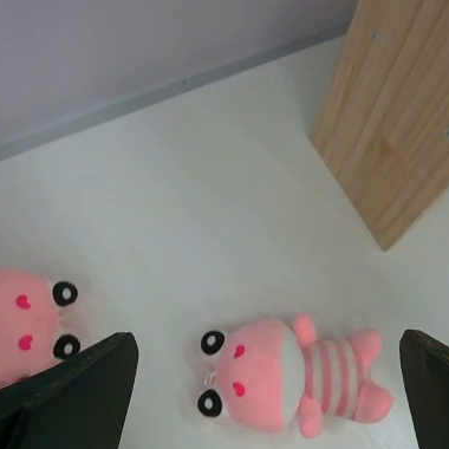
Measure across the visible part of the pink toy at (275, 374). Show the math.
True size ≈ 16.8 cm
Edge pixels: (213, 371), (371, 380)
Apparent size = √((371 − 213)² + (380 − 371)²) = 158 px
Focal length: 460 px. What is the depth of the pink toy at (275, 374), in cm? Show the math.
Depth = focal length × true size ÷ apparent size = 460 × 16.8 ÷ 158 = 48.9 cm
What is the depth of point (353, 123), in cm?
55.8
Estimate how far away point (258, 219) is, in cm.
60.9
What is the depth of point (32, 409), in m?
0.085
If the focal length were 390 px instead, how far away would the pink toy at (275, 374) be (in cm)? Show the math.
Depth = focal length × true size ÷ apparent size = 390 × 16.8 ÷ 158 = 41.5 cm
